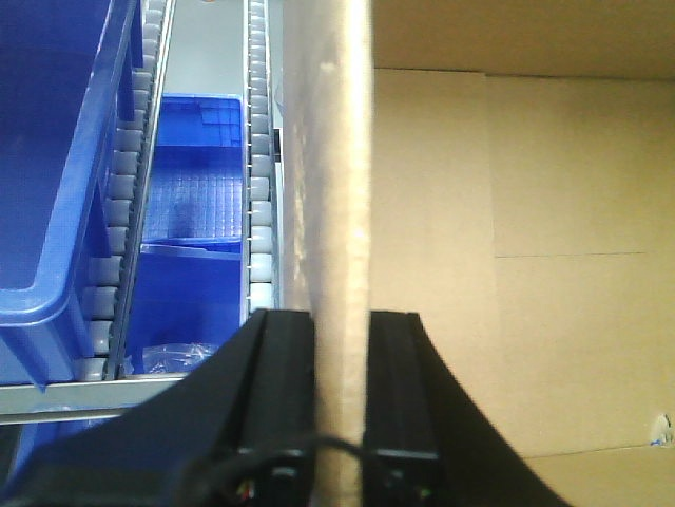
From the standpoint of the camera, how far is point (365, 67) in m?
0.091

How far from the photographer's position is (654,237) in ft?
1.186

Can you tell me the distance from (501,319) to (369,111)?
0.280m

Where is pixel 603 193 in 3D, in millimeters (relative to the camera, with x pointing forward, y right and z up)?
(360, 191, 24)

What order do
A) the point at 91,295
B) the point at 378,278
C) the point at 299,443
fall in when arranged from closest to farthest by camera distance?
the point at 299,443 → the point at 378,278 → the point at 91,295

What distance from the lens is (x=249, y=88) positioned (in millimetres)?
716

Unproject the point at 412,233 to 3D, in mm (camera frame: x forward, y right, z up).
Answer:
(332, 56, -3)

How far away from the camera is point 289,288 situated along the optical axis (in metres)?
0.196

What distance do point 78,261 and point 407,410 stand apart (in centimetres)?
33.6

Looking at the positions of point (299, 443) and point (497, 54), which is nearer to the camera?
point (299, 443)

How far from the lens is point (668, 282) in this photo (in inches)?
13.97

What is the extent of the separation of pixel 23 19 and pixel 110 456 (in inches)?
28.73

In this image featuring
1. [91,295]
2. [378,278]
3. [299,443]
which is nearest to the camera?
[299,443]

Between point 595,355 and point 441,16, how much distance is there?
0.236 m

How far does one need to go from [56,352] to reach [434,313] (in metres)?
0.275

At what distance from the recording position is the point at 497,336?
33.5 centimetres

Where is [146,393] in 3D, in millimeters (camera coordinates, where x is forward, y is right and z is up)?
(473, -162, -148)

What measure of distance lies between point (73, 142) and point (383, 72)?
0.778ft

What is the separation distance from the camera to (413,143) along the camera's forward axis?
13.43 inches

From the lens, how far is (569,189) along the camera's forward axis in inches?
14.07

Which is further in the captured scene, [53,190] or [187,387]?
[53,190]

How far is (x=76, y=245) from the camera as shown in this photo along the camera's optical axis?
35.3cm

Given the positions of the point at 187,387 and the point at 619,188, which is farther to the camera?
the point at 619,188
